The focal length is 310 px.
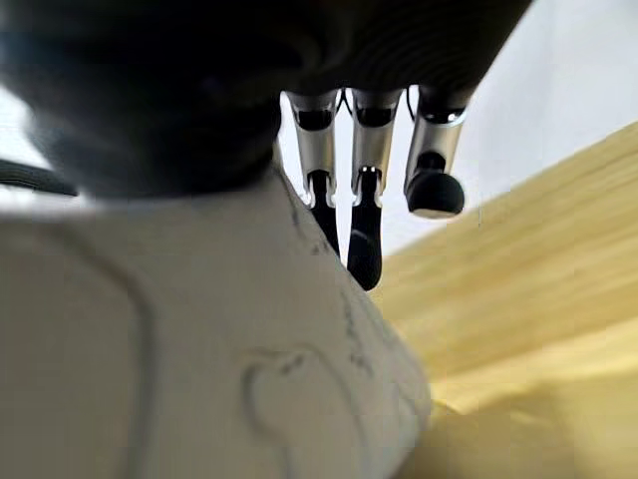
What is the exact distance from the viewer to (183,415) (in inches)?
2.29

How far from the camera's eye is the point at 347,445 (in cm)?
6.9

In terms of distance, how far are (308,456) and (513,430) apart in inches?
4.20

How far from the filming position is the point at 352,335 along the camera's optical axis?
0.264 ft

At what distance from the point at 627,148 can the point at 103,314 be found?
0.810 feet

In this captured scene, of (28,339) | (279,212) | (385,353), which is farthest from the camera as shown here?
(385,353)

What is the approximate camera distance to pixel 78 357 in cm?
5.2

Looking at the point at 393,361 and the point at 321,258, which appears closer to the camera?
the point at 321,258

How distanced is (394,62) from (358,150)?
84 mm

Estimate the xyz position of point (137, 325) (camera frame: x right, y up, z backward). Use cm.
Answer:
(-3.1, -1.3, -5.7)

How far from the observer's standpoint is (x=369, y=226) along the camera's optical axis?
0.168 m

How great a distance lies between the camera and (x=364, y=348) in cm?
8.4

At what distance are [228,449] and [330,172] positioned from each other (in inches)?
5.22

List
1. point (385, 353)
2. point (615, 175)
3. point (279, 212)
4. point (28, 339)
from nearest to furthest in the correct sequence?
1. point (28, 339)
2. point (279, 212)
3. point (385, 353)
4. point (615, 175)

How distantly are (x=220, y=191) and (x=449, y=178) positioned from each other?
3.82 inches

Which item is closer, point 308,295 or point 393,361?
point 308,295

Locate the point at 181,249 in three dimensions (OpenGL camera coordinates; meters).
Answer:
(-0.021, 0.001, -0.053)

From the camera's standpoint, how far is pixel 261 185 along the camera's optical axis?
0.221ft

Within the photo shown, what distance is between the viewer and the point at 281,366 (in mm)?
61

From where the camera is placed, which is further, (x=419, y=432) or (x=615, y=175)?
(x=615, y=175)

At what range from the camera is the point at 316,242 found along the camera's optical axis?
0.078 m

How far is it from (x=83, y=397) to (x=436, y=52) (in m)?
0.094

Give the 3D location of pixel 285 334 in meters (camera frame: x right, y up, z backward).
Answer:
(-0.004, -0.016, -0.063)
